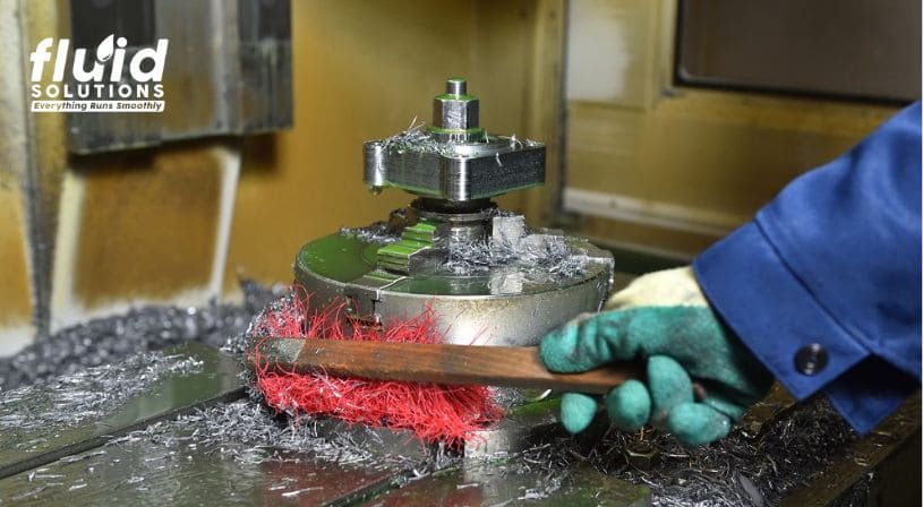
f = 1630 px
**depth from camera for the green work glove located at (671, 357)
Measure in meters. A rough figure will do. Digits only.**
0.99

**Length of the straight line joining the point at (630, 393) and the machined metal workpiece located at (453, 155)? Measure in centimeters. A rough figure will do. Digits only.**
24

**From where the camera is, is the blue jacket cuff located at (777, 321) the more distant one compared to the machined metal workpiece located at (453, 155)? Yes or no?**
No

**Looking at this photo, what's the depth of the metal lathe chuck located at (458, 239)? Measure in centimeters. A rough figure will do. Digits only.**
118

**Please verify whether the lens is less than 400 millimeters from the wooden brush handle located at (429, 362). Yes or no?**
No

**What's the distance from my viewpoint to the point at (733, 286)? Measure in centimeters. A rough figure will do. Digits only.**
99

